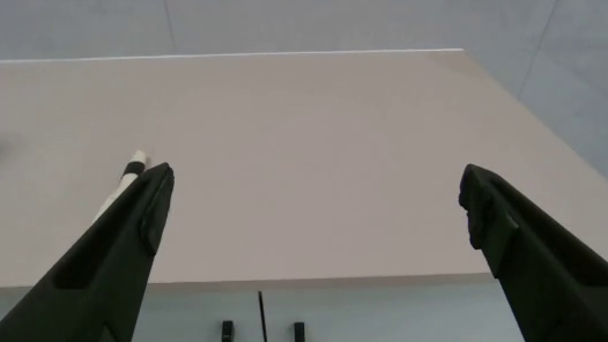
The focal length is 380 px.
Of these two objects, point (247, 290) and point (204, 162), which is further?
point (204, 162)

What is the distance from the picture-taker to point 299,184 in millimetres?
470

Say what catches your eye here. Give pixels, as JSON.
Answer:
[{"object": "knife handle", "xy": [133, 165]}]

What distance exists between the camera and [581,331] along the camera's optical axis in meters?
0.07

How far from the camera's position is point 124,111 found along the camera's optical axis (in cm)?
58.2

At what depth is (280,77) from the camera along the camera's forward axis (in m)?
0.67

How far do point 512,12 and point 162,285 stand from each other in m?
0.90

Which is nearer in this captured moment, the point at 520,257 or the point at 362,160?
the point at 520,257

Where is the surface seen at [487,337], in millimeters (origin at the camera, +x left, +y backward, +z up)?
(-217, -447, -198)

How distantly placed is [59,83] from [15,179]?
0.847 ft

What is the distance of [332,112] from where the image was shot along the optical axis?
0.59 m

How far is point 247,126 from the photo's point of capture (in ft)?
1.83

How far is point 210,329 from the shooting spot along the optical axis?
43.0 cm

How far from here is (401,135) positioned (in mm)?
554

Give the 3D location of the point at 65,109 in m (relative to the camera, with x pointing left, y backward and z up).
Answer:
(0.375, -0.588, 0.097)

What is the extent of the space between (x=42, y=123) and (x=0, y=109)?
98mm

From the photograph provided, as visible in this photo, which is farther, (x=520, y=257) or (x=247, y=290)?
(x=247, y=290)

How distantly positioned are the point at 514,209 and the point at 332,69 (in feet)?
2.09
